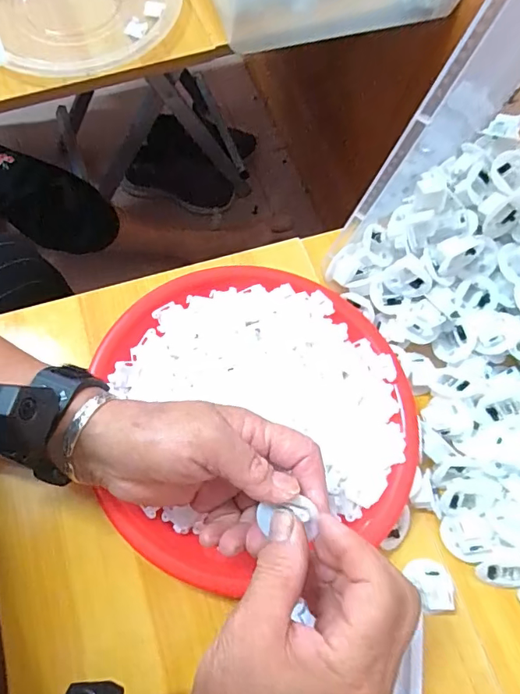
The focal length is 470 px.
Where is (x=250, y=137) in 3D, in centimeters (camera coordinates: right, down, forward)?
(-3.5, -44.9, 103.2)

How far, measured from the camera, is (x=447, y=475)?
35.9 centimetres

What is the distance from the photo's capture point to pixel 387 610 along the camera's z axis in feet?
0.71

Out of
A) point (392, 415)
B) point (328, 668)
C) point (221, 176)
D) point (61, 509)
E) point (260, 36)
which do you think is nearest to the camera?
point (328, 668)

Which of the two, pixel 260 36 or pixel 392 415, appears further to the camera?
pixel 260 36

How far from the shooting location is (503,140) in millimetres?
389

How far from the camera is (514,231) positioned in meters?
0.39

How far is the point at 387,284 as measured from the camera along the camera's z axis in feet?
1.25

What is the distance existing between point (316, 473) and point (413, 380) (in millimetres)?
149

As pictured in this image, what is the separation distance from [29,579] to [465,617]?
0.948 feet

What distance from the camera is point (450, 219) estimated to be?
37.9 centimetres

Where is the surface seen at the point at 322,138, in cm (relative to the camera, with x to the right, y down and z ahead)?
(12.0, -46.1, 109.6)

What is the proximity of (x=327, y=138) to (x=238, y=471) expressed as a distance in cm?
101.0

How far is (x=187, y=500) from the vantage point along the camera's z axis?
28.7 centimetres

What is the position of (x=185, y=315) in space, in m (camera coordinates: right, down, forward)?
(-0.063, -0.024, 0.368)

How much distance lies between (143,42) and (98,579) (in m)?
0.49

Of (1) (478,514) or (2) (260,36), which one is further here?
(2) (260,36)

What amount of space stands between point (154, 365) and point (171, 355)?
0.051 feet

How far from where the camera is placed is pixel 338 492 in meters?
0.33

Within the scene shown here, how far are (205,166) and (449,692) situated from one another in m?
0.89

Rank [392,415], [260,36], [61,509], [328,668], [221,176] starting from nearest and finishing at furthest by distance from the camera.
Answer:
[328,668]
[61,509]
[392,415]
[260,36]
[221,176]

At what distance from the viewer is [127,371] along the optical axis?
0.34 metres

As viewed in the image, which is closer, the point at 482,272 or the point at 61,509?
the point at 61,509
